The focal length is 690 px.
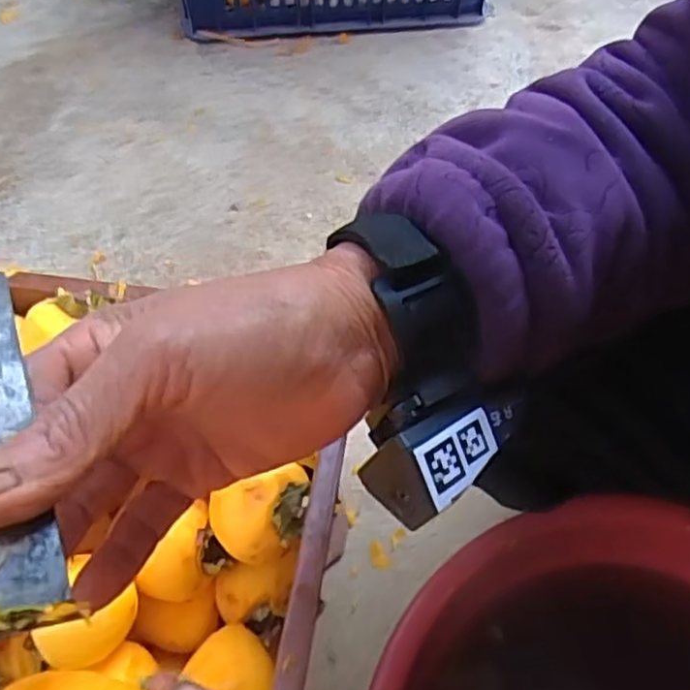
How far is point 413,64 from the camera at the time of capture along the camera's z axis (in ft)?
3.401

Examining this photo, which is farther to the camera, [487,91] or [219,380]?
[487,91]

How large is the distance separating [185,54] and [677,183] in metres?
0.952

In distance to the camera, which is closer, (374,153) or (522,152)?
(522,152)

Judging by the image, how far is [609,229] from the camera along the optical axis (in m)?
0.247

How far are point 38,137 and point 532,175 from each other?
0.831m

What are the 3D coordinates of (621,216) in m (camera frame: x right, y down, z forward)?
(0.103, -0.048, 0.250)

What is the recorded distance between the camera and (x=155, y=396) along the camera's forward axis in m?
0.191

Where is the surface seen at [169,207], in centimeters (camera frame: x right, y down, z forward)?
(-21.3, -16.9, 83.2)

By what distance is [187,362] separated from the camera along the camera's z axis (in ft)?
0.631

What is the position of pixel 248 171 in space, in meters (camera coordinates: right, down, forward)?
(-0.122, -0.223, 0.863)

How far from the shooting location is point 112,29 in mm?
1092

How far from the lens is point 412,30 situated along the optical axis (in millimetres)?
1101

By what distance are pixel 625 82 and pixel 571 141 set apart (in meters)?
0.052

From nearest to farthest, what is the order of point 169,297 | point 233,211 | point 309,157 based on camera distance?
point 169,297, point 233,211, point 309,157

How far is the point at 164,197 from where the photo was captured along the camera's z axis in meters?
0.845

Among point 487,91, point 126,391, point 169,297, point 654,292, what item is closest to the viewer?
point 126,391

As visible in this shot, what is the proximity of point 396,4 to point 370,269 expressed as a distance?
3.248 feet

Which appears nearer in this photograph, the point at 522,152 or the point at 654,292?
the point at 522,152

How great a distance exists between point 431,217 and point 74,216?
0.696 metres

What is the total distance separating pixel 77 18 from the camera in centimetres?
111.6

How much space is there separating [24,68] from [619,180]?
1008mm

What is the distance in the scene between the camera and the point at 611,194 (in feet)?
0.819
